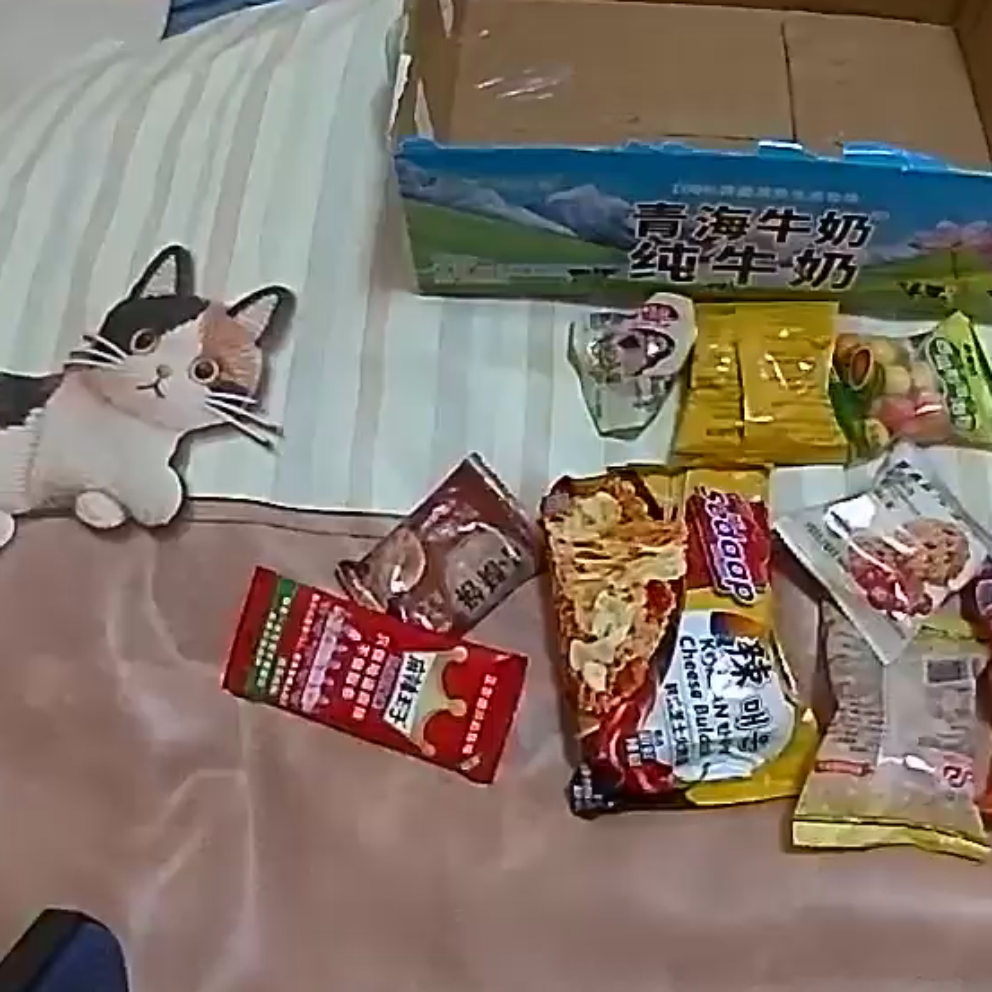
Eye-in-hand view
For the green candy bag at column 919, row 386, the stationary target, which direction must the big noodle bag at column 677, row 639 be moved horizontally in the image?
right
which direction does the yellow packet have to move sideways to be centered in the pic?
left
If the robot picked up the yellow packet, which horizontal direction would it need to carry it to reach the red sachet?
left
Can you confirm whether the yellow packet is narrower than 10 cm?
yes
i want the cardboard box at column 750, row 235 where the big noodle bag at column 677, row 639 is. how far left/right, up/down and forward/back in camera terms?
4.2 cm left, 20.2 cm down, 1.8 cm back
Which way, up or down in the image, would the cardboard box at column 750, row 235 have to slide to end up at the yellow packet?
down
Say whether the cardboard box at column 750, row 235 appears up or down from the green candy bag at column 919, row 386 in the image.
up
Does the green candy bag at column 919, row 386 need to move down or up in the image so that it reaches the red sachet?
down
